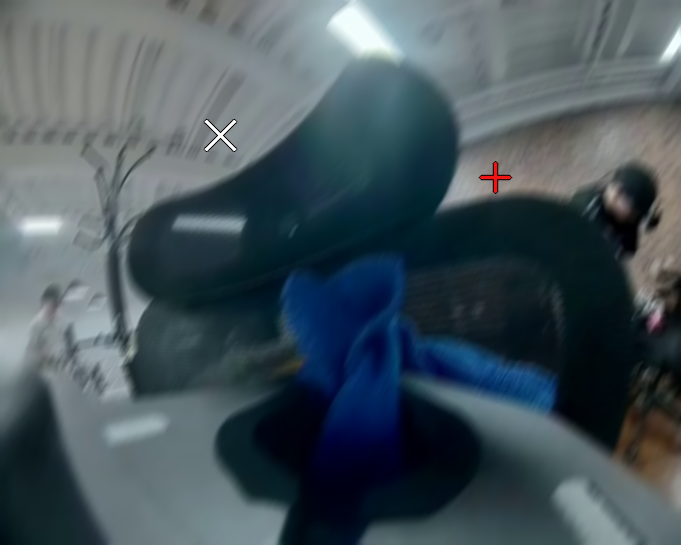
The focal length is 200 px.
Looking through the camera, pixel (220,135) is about 1.85 meters away.
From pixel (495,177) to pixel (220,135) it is 3.14 meters.
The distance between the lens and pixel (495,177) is 1.75 meters.
